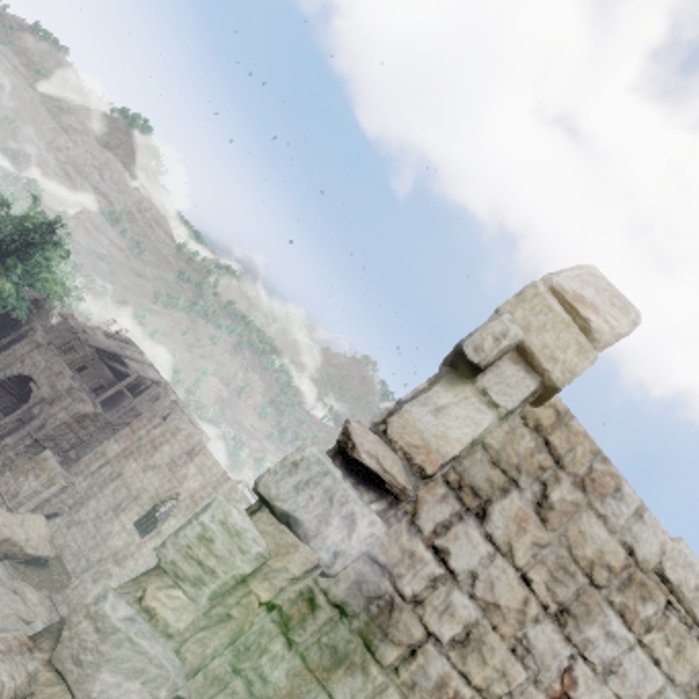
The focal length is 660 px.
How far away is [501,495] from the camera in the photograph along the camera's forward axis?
4.94 metres

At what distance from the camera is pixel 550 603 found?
4.68 metres

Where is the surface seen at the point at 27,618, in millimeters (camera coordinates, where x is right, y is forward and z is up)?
(-13676, 27901, -11693)

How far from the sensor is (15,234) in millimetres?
57513

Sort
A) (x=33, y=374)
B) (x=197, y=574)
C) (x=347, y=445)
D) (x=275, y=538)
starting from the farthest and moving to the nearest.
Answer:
1. (x=33, y=374)
2. (x=347, y=445)
3. (x=275, y=538)
4. (x=197, y=574)

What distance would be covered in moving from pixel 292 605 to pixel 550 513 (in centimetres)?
212

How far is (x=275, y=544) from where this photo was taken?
292 centimetres

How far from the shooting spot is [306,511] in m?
2.97

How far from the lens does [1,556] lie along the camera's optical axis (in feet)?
104

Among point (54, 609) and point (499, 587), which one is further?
point (54, 609)

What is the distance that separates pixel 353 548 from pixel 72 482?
38.2 metres

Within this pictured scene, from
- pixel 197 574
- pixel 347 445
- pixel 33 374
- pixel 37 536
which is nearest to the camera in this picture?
pixel 197 574

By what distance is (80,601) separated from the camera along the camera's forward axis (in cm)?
210

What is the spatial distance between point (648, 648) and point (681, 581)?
607 millimetres

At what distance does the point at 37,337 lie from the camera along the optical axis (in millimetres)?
46036

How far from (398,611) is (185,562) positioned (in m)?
2.52

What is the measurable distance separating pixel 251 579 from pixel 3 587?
31295 millimetres

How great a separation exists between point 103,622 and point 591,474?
13.4 feet

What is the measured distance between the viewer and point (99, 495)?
3795 centimetres

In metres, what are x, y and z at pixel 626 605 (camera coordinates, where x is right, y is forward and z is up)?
(2.19, 4.71, -2.03)

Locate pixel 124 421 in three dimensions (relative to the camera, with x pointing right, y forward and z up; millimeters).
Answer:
(-18099, 55296, -6446)

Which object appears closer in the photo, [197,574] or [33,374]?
[197,574]

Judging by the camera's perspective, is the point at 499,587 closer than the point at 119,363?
Yes
